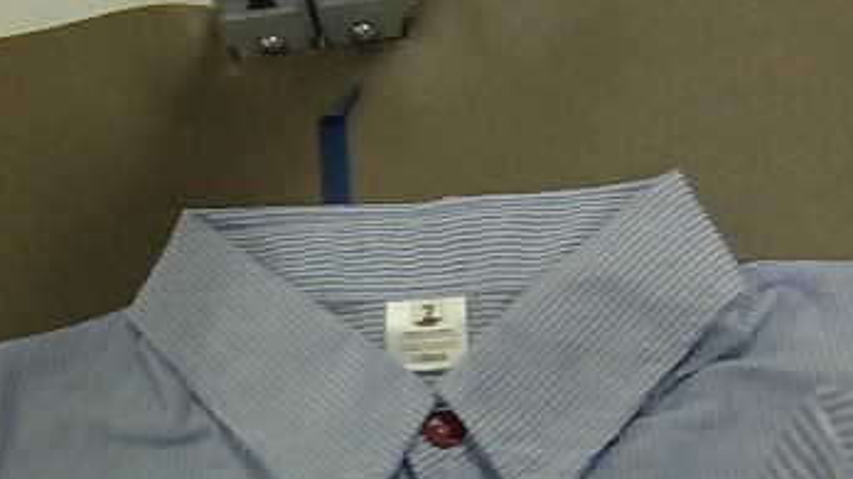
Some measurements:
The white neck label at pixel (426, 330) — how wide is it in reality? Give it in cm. Best guess: 2.6cm.
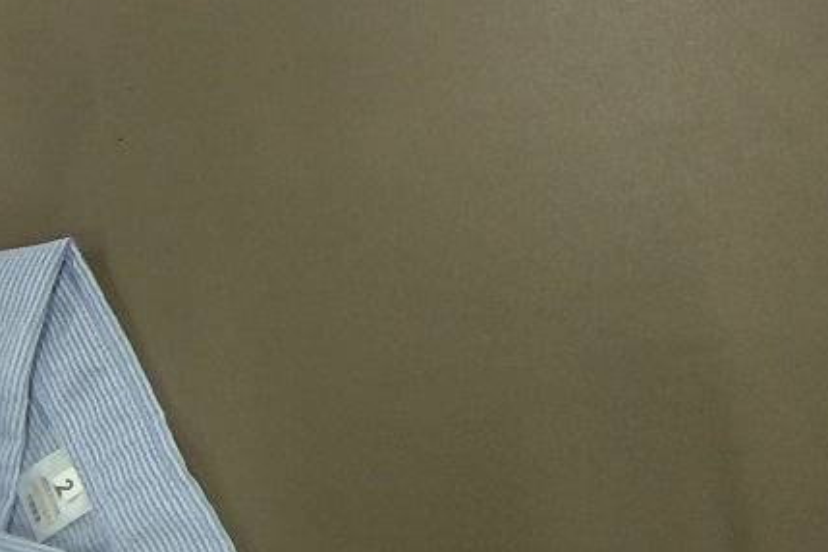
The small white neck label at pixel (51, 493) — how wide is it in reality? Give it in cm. Best guess: 2.4cm.
